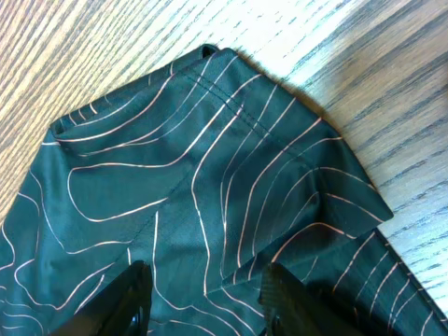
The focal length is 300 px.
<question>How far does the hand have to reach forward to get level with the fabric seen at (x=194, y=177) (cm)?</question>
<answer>6.4</answer>
